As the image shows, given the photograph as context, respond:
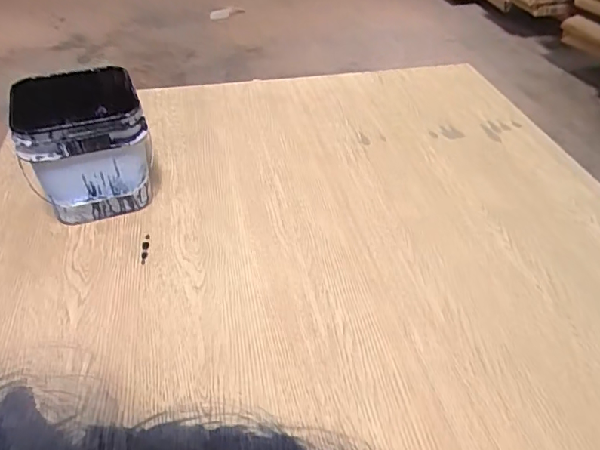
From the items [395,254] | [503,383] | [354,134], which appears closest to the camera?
[503,383]

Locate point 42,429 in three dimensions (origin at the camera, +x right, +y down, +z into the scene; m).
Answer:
(-0.317, 0.251, 0.578)

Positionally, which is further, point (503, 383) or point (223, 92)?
point (223, 92)

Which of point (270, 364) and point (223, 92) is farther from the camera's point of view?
point (223, 92)

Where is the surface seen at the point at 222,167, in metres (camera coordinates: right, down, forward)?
(-0.163, -0.119, 0.999)

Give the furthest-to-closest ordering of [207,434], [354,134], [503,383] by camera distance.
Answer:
[354,134]
[503,383]
[207,434]

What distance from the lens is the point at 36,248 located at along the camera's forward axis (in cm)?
78.9

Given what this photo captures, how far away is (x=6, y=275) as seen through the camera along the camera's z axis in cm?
75.8

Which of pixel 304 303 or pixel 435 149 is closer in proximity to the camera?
pixel 304 303

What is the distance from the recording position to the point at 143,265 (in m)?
0.783

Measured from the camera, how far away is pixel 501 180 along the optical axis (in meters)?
1.015

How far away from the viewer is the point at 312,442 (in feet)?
1.928

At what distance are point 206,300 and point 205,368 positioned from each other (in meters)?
0.119

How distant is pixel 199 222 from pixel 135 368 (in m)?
0.299

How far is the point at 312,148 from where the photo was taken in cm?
103.2

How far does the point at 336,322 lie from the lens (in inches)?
28.33

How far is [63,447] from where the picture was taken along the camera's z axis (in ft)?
1.842

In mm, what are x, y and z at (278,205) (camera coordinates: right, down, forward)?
(-42, -37, 913)

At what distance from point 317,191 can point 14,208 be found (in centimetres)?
56.9

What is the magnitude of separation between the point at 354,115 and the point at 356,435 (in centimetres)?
77.6

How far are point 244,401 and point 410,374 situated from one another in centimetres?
22.4

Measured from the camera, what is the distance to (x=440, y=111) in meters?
1.189

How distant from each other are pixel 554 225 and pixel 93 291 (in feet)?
2.655
